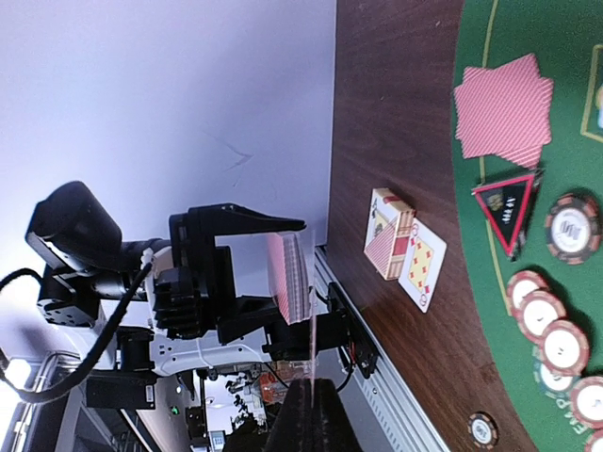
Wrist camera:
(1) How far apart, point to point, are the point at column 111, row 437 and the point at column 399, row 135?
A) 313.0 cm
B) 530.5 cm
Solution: B
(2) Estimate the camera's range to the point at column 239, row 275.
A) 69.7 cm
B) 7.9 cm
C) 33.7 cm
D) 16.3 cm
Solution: A
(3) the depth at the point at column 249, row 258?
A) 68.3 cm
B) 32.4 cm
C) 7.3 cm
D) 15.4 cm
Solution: A
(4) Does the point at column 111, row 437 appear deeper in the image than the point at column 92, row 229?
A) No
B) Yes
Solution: B
